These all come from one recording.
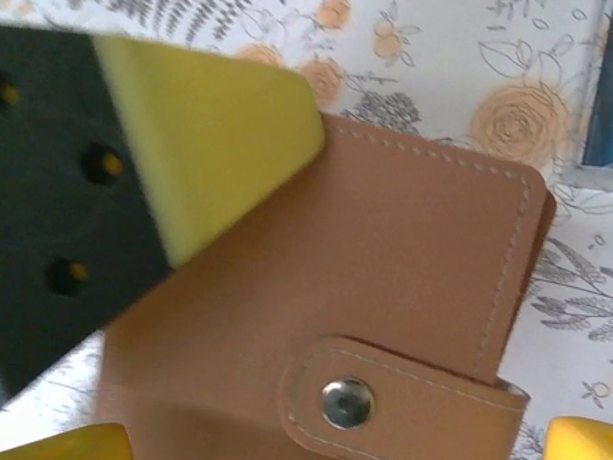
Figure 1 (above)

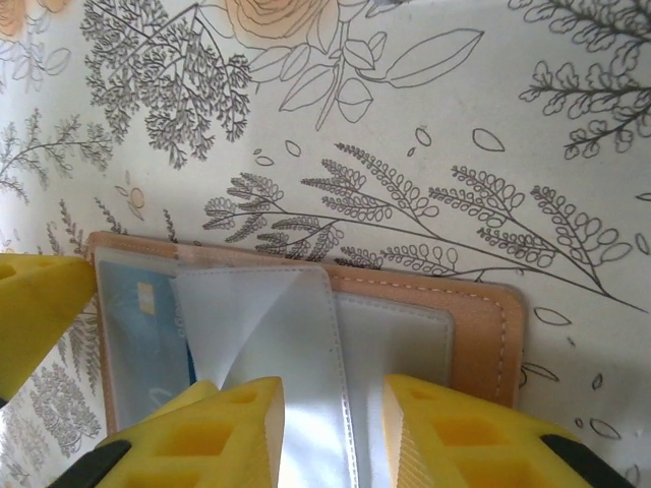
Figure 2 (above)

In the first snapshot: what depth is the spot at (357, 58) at I'd estimate 0.274 metres.
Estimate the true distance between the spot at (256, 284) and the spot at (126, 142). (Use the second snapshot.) About 0.074 metres apart.
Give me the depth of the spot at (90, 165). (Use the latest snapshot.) The depth is 0.155 metres.
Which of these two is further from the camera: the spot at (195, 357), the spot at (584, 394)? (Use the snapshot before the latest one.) The spot at (584, 394) is further away.
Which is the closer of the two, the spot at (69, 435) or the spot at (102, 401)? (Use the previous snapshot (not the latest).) Pretty sure it's the spot at (69, 435).
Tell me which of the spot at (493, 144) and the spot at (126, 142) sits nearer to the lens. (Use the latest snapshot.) That would be the spot at (493, 144).
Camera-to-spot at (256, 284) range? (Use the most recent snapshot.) Close to 0.115 metres.
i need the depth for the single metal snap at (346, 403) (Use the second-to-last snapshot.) Around 0.101 metres.
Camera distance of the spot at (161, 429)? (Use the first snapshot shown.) The camera is 0.108 metres from the spot at (161, 429).
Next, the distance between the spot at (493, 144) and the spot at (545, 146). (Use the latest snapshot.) Just about 0.009 metres.
